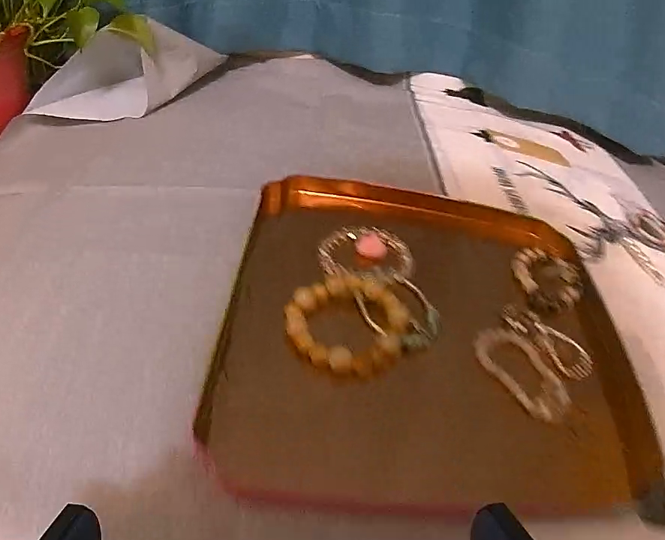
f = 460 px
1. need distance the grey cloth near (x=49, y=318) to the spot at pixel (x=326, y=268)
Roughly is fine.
around 18 cm
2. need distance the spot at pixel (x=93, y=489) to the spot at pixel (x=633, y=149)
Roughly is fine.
around 78 cm
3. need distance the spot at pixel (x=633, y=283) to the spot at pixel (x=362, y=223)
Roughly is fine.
around 25 cm
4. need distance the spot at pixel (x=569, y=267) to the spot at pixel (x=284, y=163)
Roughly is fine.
around 26 cm
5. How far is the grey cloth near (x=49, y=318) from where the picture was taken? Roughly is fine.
around 25 cm
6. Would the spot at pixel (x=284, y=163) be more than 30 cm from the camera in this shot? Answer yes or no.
yes
